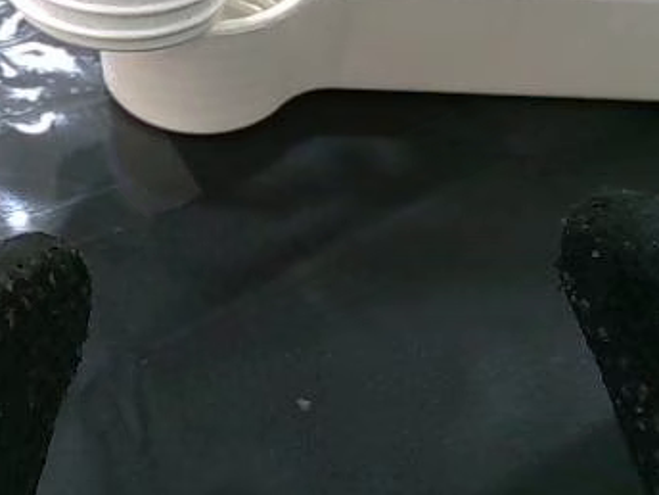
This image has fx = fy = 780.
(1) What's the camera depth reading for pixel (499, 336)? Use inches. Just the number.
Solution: 6.8
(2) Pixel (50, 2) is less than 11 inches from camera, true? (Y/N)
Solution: Y
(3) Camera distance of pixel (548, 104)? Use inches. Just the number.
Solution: 8.6
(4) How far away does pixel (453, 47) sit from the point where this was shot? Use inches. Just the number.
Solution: 7.9
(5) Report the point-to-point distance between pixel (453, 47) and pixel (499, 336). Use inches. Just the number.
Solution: 3.0
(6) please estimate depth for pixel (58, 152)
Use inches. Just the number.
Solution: 7.1
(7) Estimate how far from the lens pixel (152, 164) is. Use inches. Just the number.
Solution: 7.2
